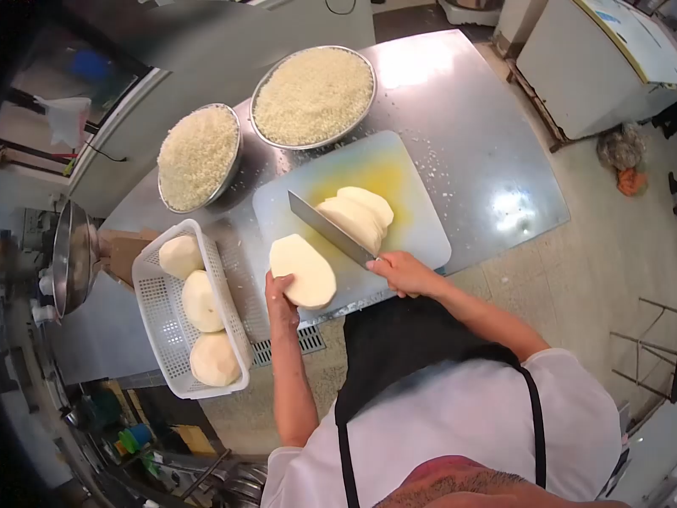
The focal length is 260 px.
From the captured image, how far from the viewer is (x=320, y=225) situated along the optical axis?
57.1 centimetres

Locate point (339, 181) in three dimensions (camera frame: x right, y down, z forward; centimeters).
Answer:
(-0.1, -16.3, 57.6)

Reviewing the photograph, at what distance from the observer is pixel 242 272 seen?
676 mm

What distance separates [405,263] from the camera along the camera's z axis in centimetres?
44.5

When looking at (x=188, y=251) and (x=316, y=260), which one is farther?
(x=188, y=251)

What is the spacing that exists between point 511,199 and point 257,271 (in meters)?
0.670

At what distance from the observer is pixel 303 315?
616 millimetres

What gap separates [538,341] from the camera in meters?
0.307

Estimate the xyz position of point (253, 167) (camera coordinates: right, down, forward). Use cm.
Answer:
(-24.2, -23.7, 67.7)

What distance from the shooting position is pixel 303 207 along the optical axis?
571mm

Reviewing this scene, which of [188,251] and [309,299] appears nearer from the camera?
[309,299]

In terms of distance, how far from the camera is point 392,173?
546 millimetres

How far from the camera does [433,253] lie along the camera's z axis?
0.533 meters

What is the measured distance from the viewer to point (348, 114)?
19.53 inches

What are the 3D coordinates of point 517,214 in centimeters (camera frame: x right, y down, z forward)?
(43.0, -9.9, 52.1)

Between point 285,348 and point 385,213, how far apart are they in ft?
1.082

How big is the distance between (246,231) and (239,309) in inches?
8.41

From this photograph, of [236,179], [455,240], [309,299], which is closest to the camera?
[309,299]

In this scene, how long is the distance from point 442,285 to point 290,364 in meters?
0.304

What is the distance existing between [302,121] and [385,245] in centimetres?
32.5

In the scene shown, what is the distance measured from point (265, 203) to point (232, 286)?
249mm

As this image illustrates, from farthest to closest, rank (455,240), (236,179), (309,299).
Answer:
(236,179) → (455,240) → (309,299)
